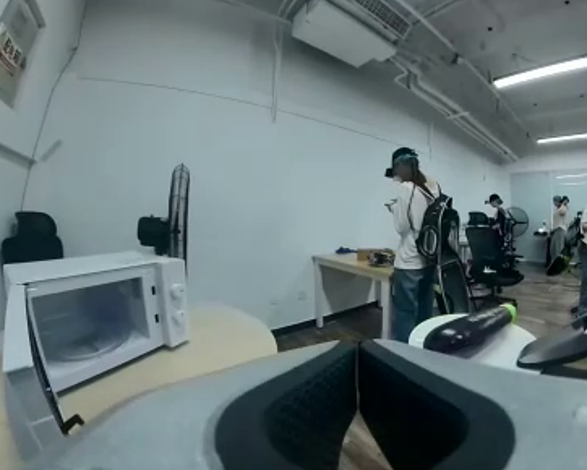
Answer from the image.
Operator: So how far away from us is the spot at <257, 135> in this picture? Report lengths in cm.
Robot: 211.7 cm
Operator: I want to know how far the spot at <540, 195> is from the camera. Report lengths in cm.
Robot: 395.2 cm
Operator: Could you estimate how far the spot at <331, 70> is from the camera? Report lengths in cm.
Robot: 240.3 cm
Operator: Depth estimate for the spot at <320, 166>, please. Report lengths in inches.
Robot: 96.2 in
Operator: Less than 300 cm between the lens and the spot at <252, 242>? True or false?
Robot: true
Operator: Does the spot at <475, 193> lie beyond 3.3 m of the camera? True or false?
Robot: true
